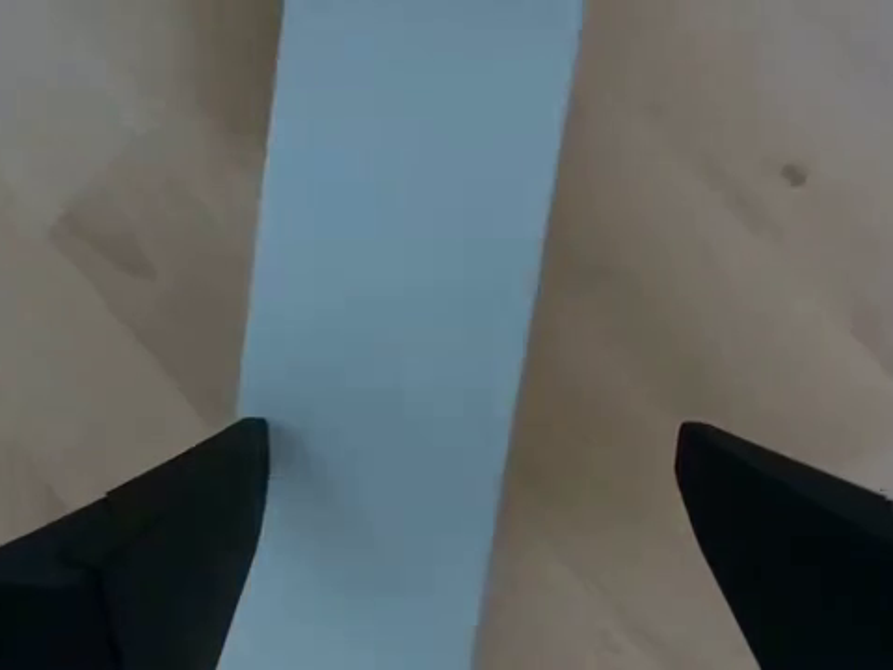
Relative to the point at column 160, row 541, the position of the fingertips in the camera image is higher.
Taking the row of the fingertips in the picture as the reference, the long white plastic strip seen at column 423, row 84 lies above it.
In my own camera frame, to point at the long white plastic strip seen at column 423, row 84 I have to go up.
